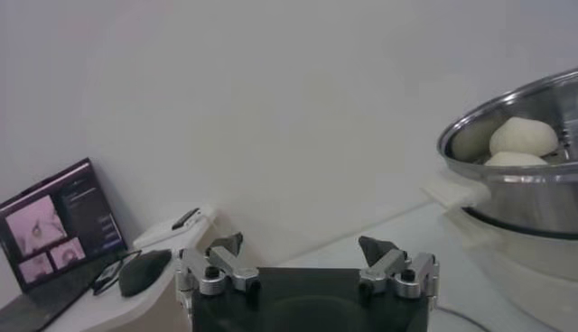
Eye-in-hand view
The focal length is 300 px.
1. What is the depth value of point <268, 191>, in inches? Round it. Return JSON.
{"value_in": 28}
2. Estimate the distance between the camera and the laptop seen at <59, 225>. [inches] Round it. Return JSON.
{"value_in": 30}
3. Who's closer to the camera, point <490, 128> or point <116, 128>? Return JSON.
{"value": "point <490, 128>"}
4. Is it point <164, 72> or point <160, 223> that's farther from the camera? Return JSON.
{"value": "point <160, 223>"}
